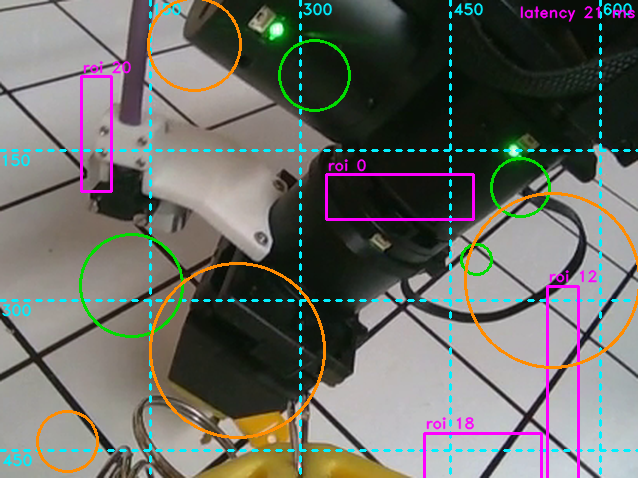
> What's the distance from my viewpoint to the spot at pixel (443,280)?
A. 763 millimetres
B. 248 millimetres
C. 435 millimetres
C
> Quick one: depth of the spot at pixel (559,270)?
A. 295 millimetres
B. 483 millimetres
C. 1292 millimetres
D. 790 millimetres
B
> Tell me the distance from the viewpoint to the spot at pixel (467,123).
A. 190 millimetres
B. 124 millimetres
A
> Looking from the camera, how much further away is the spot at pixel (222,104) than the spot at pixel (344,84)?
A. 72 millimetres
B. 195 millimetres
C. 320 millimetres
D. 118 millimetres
C
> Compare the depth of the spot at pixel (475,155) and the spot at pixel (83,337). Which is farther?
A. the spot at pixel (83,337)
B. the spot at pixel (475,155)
A
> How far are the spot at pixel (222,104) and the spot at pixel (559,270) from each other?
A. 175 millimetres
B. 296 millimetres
B
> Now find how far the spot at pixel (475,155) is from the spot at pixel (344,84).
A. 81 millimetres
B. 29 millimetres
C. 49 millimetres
C
